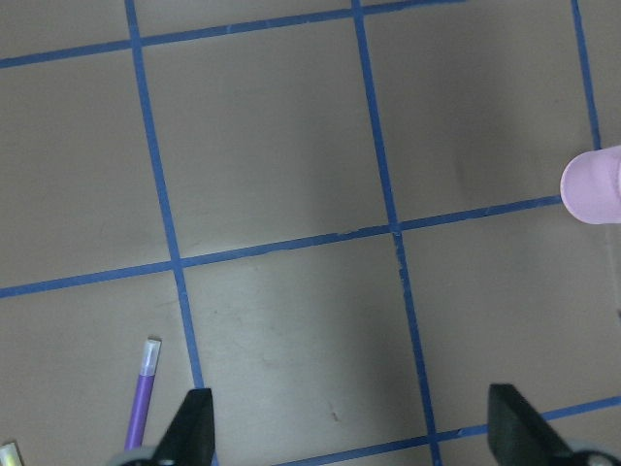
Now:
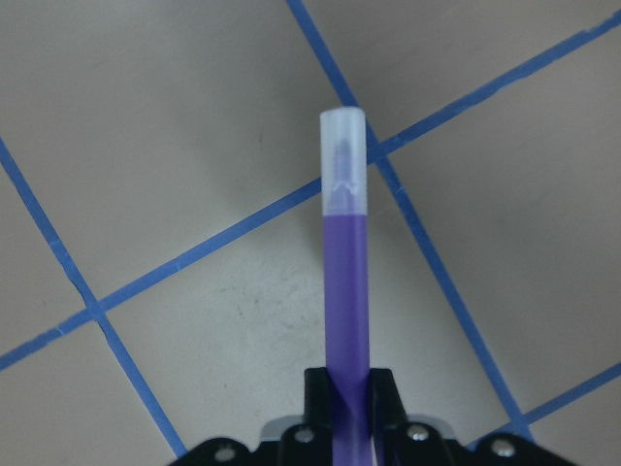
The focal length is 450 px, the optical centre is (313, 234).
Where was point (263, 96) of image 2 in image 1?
[118, 200]
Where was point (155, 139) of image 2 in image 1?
[34, 202]
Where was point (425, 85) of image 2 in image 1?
[228, 232]
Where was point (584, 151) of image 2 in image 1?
[319, 311]
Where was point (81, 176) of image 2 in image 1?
out of view
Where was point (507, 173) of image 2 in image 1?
[264, 308]
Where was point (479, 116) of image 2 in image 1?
[257, 264]
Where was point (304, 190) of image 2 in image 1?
[122, 272]
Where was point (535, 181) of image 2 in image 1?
[280, 319]
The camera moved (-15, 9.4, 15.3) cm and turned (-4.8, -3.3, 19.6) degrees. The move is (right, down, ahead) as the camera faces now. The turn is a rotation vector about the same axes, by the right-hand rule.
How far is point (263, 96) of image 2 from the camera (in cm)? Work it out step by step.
Match in image 1: (118, 200)
Lens distortion: small
With the camera's turn undone = (118, 200) rotated by (4.8, 3.3, -19.6) degrees = (141, 226)
Disparity in y = 226 - 96 = 130 px
Pixels from centre = 226 - 234 = -8 px
Depth = (focal length * move down - pixels from centre * move ahead) / disparity = (450 * 9.4 - (-8) * 15.3) / 130 = (4230 - (-122.4)) / 130 = 4352.4 / 130 = 33.5 cm
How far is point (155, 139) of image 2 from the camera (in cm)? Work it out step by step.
Match in image 1: (34, 202)
Lens distortion: small
With the camera's turn undone = (34, 202) rotated by (4.8, 3.3, -19.6) degrees = (67, 255)
Disparity in y = 255 - 139 = 116 px
Pixels from centre = 255 - 234 = 21 px
Depth = (focal length * move down - pixels from centre * move ahead) / disparity = (450 * 9.4 - 21 * 15.3) / 116 = (4230 - 321.3) / 116 = 3908.7 / 116 = 33.7 cm
